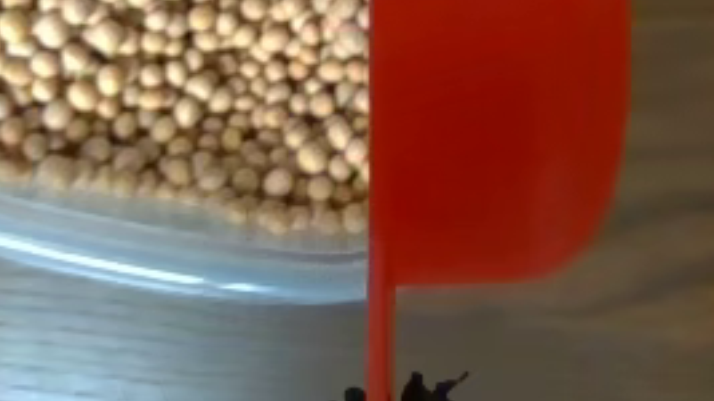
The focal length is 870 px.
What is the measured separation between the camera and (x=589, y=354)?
0.860 ft

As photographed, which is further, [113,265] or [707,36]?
[707,36]

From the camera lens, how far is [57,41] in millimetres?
192

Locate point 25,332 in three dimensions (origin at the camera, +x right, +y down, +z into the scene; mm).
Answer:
(-97, 39, 257)

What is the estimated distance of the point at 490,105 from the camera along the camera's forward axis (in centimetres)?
9.9

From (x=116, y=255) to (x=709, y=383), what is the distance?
0.182m

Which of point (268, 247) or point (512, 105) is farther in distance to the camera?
point (268, 247)

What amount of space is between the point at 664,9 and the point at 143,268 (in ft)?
0.535

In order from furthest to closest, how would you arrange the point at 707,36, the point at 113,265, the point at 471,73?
the point at 707,36, the point at 113,265, the point at 471,73

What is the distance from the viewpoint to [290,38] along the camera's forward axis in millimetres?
202

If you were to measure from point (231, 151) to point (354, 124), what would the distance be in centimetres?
3.0

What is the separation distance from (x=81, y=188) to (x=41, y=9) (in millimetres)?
41

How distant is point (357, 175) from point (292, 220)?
0.061 ft

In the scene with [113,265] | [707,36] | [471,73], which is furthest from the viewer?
[707,36]

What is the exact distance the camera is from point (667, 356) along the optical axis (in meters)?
0.263

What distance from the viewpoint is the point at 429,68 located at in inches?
3.84

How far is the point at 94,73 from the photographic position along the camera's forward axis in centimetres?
19.7

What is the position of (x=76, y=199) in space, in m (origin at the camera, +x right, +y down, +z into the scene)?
(-0.062, 0.000, 0.193)

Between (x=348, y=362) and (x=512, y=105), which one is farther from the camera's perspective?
(x=348, y=362)

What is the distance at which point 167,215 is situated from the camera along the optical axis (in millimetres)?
196

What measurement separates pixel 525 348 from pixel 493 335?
0.011 m

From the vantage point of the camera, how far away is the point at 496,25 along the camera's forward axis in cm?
9.8

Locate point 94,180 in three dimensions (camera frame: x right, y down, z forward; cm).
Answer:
(-5.9, -0.5, 19.7)
